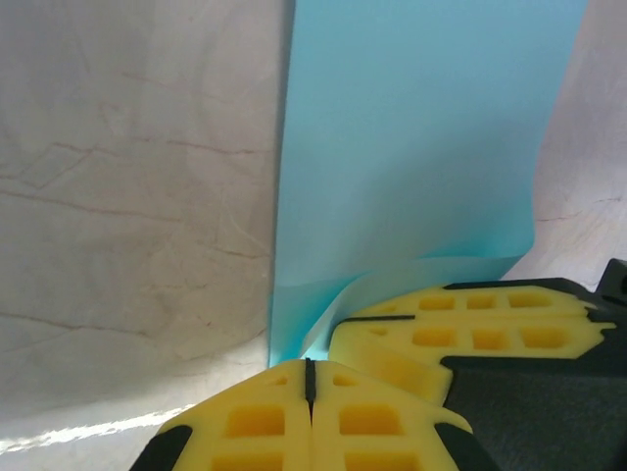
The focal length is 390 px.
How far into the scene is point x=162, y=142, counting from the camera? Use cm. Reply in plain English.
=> Close to 6.9 centimeters.
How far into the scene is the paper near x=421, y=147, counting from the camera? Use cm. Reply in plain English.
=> Close to 10.2 centimeters.
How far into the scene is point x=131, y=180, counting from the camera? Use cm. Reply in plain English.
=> Close to 6.9 centimeters.
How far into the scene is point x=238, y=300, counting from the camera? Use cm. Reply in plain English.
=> Close to 9.2 centimeters.
